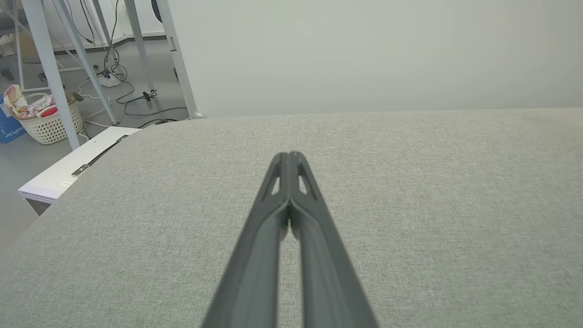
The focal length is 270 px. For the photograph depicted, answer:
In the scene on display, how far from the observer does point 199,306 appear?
215mm

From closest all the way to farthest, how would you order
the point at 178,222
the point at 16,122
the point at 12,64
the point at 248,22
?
the point at 178,222 < the point at 248,22 < the point at 16,122 < the point at 12,64

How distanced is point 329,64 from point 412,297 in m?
0.537

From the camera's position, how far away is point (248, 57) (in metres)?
0.629

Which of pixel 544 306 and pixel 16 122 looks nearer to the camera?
pixel 544 306

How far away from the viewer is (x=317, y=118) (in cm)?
44.8

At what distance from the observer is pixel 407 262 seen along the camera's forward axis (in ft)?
0.763

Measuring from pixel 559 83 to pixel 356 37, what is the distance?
0.489 meters

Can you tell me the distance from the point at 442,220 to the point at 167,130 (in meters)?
0.431

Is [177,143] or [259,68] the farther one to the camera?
[259,68]

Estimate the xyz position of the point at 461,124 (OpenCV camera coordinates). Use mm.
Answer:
(258, -61, 406)

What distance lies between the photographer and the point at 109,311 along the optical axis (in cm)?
21.4

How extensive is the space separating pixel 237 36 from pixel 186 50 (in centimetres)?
14.4

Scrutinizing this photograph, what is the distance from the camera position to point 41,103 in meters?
1.127

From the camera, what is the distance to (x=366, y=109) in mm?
691

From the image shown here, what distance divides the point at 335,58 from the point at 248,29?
21.6 centimetres

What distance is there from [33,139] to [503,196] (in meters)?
1.751

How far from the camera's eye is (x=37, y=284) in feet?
0.769

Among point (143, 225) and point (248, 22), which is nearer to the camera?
point (143, 225)

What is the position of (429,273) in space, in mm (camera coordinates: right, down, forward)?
(112, 89, 224)

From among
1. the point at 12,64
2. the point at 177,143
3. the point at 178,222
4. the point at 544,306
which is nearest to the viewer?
the point at 544,306

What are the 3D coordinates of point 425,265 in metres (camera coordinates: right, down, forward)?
(0.111, 0.084, 0.230)

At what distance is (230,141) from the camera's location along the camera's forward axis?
396mm
